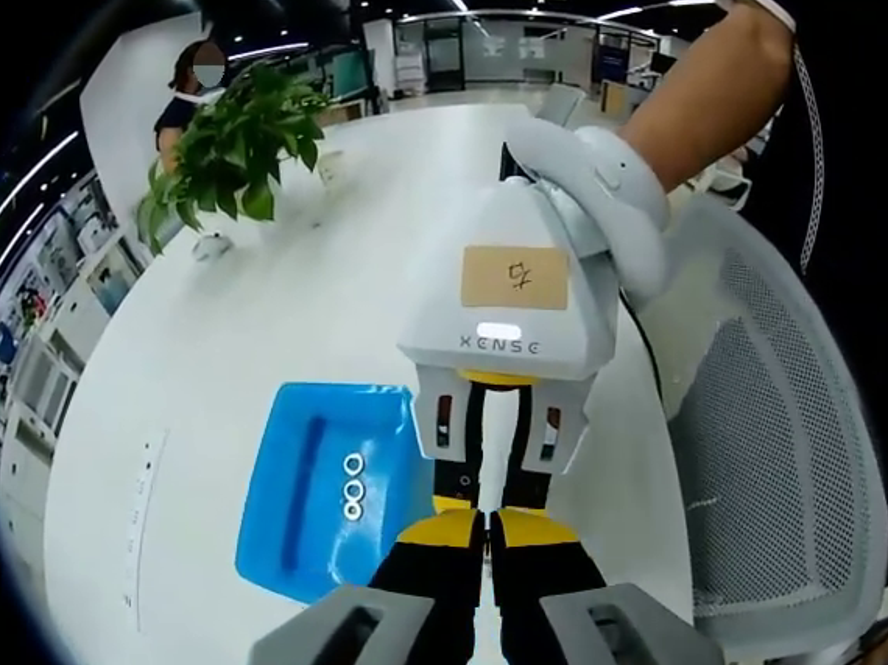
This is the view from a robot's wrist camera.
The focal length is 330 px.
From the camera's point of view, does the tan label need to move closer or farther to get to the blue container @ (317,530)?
Farther.
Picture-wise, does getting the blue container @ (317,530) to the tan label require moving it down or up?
Up.
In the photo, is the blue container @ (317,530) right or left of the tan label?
Left.
